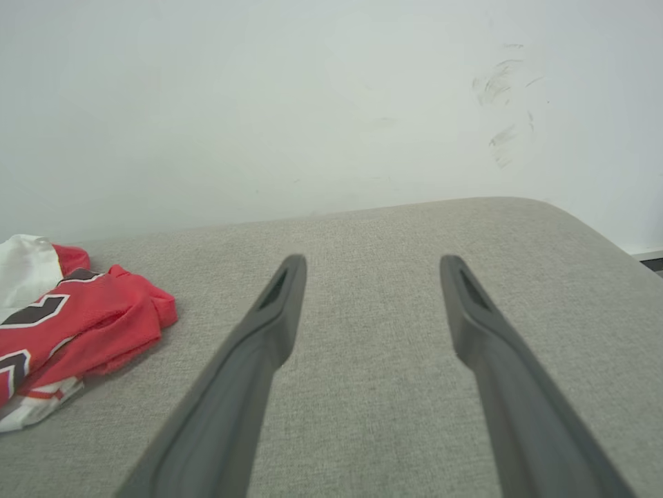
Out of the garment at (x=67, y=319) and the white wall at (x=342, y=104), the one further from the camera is the white wall.
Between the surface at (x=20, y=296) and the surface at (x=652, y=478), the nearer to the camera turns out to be the surface at (x=652, y=478).
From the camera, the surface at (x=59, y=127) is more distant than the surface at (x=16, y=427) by 34.2 centimetres.
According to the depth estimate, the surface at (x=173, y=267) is 34.0 centimetres from the camera.
